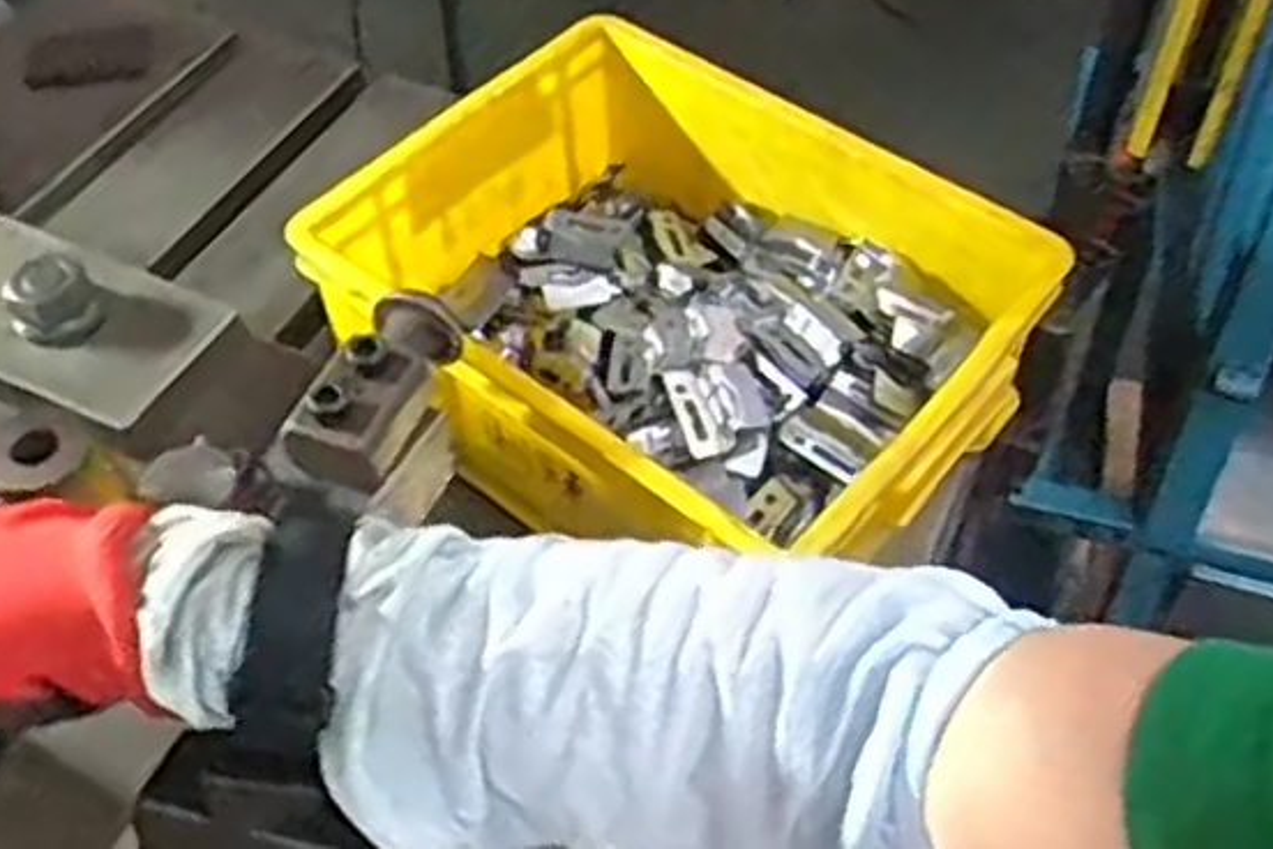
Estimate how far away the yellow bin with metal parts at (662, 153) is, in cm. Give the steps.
Edge pixels: (310, 200), (927, 505)
Actual size ≈ 38.2 cm
Apparent size = √((927 − 310)² + (505 − 200)²) = 688 px
Focal length ≈ 1340 px
Depth = focal length × actual size ÷ apparent size = 1340 × 38.2 ÷ 688 = 74.4 cm
